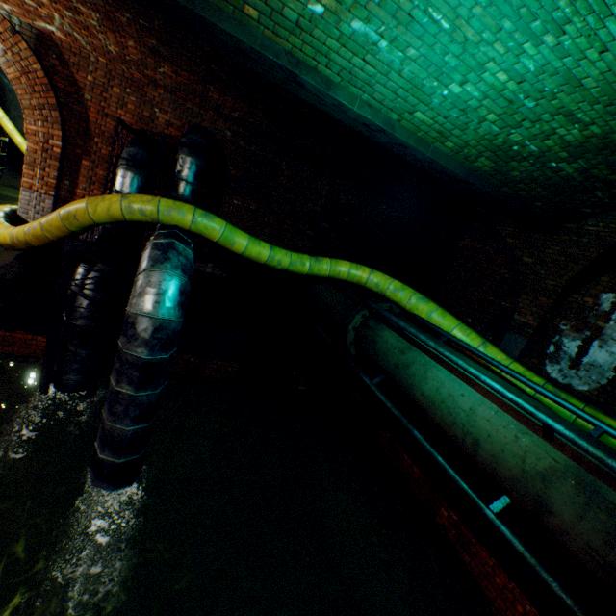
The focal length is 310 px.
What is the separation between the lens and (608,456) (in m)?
2.29

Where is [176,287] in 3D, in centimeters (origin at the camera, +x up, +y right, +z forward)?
(25, -156, 366)

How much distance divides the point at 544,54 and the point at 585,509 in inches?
144

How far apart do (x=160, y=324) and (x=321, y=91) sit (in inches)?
129

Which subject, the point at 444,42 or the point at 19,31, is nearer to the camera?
the point at 444,42

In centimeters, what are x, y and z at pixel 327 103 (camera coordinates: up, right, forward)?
(254, 25, 383)

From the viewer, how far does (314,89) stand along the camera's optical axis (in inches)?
141

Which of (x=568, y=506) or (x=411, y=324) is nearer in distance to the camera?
(x=568, y=506)

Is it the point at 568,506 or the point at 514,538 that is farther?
the point at 514,538

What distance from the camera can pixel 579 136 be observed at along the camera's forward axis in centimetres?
334

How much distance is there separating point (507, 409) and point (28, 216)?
9.60 metres

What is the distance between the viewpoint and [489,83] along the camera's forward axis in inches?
118

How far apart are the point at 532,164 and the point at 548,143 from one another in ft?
1.62

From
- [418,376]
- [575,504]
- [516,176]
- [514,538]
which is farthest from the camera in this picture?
[516,176]

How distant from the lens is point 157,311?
3.47 m

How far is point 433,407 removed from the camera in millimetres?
3787

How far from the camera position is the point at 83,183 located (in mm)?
6961

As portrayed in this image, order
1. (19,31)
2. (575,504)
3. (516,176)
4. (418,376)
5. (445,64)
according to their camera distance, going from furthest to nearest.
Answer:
(19,31), (516,176), (418,376), (445,64), (575,504)

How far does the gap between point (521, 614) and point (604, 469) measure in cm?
334

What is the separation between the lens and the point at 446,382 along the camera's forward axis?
375 cm

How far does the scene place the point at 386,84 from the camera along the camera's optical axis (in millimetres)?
3375

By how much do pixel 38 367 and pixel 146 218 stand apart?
3923 millimetres

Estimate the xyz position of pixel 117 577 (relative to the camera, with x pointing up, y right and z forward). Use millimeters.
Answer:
(-5500, -3886, 6297)
